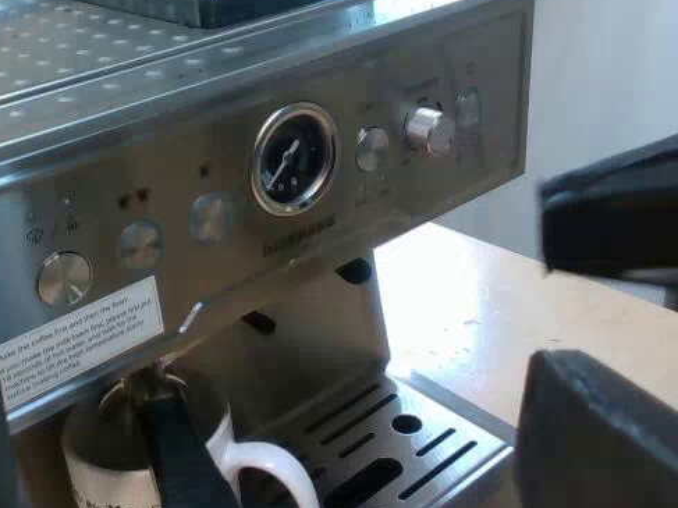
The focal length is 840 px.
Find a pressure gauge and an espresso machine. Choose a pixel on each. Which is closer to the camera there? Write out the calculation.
Pressure gauge: pixel (295, 146), depth ≈ 32.9 cm
Espresso machine: pixel (144, 157), depth ≈ 28.4 cm
Depths: 28.4 < 32.9
Answer: espresso machine
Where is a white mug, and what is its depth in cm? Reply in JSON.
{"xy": [113, 485], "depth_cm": 37.3}
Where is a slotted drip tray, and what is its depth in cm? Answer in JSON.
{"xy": [382, 450], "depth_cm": 50.3}
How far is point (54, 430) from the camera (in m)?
0.421
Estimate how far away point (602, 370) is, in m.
0.107
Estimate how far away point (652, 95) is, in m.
1.125
